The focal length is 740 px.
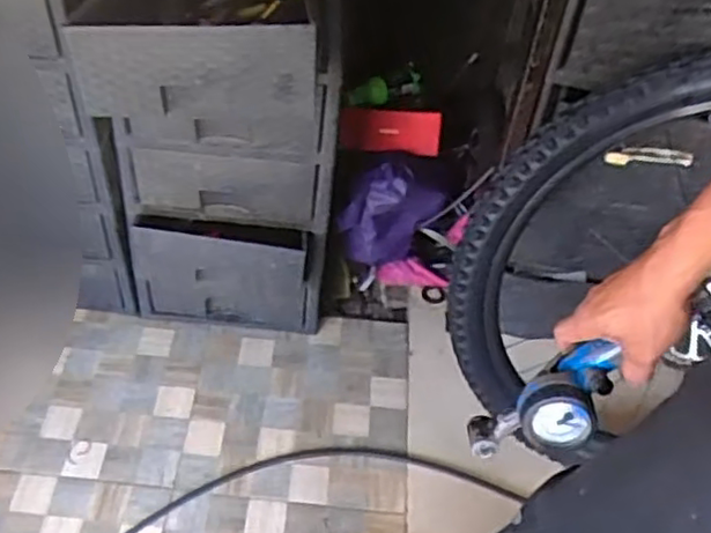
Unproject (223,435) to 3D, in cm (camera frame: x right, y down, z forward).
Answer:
(-23.9, 30.5, 132.8)

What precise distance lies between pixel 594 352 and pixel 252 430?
0.814 m

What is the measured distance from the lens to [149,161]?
119.9 cm

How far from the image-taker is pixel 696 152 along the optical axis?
1.072m

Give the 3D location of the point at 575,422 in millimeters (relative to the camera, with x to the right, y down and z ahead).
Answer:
(188, 134, 657)

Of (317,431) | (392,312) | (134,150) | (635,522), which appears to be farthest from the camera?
(392,312)

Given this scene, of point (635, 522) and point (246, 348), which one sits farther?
point (246, 348)

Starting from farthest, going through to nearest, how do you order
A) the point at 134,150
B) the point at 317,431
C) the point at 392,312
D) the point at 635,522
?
1. the point at 392,312
2. the point at 317,431
3. the point at 134,150
4. the point at 635,522

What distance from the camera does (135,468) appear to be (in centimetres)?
127.2

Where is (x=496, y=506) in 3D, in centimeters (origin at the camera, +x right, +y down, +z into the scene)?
(23.1, 39.7, 125.4)

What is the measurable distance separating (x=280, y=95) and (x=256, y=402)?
67.3 cm

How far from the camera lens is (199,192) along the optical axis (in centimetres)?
124.2

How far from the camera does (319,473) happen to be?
1288 mm

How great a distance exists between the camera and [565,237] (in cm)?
126.0

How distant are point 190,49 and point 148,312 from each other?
72.4 cm

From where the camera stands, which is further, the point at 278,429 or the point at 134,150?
the point at 278,429

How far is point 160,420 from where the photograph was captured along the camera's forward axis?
1.340 m

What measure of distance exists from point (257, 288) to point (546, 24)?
0.682 meters

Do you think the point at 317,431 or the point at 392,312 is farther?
the point at 392,312

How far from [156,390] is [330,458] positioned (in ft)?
1.162

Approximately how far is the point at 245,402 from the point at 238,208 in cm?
37.5

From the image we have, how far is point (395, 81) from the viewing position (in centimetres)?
146.5

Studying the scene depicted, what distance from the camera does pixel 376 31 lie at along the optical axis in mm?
1297
